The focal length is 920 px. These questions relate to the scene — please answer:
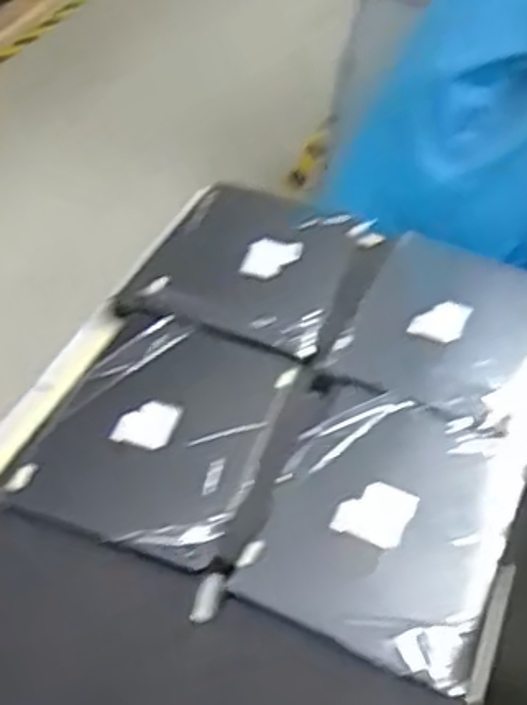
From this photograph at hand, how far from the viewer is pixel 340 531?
0.70 meters

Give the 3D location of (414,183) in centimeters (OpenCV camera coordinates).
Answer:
(18.8, -21.1, 121.9)

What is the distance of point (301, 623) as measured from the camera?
0.64 metres

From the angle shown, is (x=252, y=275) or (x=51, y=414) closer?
(x=51, y=414)

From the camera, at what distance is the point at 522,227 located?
1216 millimetres

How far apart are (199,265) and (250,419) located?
21.0 cm

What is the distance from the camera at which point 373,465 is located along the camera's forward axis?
0.75m

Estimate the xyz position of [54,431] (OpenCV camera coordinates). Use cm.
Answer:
(-17.2, 6.6, 74.3)

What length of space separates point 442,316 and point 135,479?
365 mm

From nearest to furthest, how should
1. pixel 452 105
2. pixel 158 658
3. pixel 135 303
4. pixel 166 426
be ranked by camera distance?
pixel 158 658, pixel 166 426, pixel 135 303, pixel 452 105

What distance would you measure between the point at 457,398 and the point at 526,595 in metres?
0.78

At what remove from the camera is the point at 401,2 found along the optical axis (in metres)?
1.70

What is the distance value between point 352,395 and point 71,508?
27.5 centimetres

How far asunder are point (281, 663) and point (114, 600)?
0.12m

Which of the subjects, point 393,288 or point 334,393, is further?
point 393,288

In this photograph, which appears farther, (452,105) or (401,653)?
(452,105)

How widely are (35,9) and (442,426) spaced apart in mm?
2170

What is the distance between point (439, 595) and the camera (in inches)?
26.16

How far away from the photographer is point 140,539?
66.2 centimetres

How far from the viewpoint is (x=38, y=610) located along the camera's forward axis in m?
0.62

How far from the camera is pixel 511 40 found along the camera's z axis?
1.15m

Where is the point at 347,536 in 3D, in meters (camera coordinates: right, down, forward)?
(0.063, 0.141, 0.695)

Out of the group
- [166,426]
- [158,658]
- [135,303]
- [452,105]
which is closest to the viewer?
[158,658]
